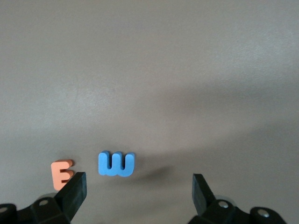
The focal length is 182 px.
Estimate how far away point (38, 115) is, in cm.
19.5
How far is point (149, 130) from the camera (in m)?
0.19
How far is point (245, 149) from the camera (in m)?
0.18
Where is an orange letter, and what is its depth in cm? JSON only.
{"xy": [62, 174], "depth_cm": 19.2}
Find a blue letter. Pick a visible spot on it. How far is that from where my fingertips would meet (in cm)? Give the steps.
Where the fingertips would meet: at (139, 182), depth ≈ 16.4 cm
Blue letter: at (115, 163), depth ≈ 18.6 cm
Forward = object depth - fingertip depth = 18.6 - 16.4 = 2.2 cm
Right of the fingertips ≈ -2.5 cm
Down from the fingertips ≈ -1.1 cm
Distance = √(forward² + right² + down²) = √(2.2² + (-2.5)² + (-1.1)²) = 3.5 cm
